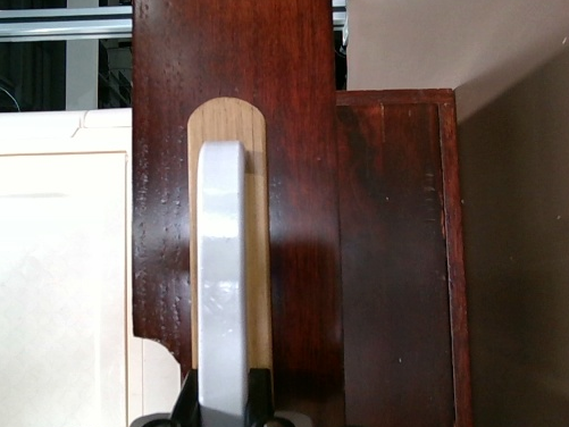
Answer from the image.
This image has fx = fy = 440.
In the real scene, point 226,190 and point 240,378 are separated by 55 millimeters, point to point.
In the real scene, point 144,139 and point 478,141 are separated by 224 millimeters, point to point.
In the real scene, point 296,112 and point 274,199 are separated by 33 millimeters, point to point.
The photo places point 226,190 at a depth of 130 millimeters.
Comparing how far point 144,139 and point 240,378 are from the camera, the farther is point 144,139.
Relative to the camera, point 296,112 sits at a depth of 164 millimeters.
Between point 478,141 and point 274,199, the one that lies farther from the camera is point 478,141.
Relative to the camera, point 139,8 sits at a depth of 167 millimeters.
